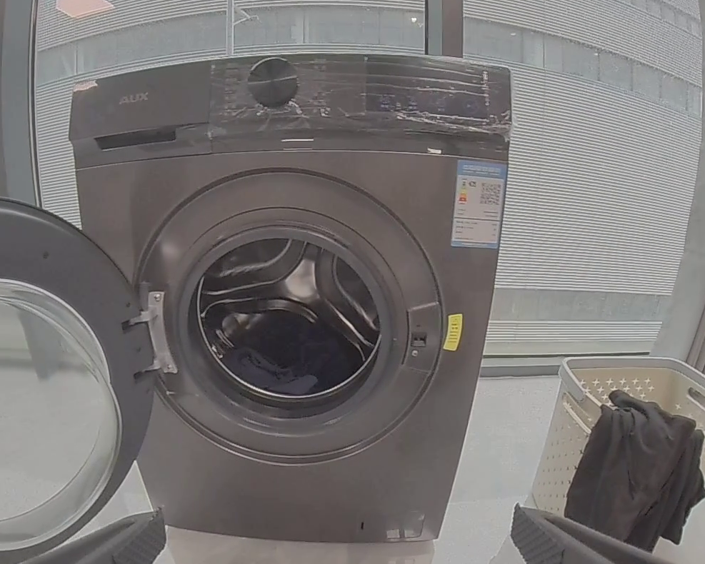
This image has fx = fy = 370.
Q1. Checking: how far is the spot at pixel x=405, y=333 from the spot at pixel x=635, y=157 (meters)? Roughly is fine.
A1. 1.30 m

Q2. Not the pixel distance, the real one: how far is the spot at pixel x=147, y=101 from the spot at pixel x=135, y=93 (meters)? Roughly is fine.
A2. 0.02 m

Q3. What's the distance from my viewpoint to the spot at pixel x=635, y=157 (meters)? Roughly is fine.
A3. 1.17 m

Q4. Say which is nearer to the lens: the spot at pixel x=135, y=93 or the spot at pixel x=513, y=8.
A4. the spot at pixel x=135, y=93

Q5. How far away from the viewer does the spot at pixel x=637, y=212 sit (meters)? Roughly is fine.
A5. 1.23 m

